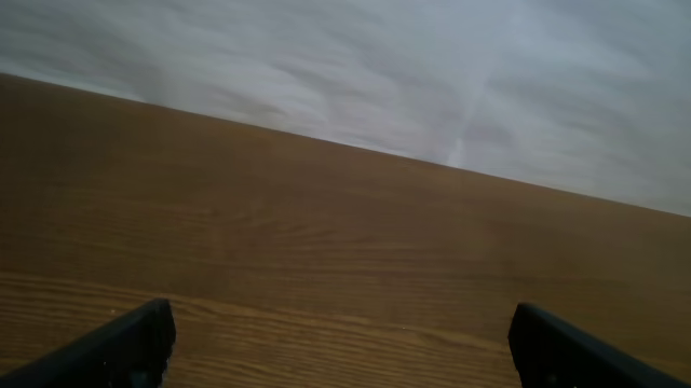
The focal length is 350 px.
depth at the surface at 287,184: 0.473 meters
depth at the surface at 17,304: 0.249 meters
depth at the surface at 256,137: 0.579 meters
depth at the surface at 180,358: 0.244 meters
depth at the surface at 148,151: 0.464 meters
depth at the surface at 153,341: 0.091 meters
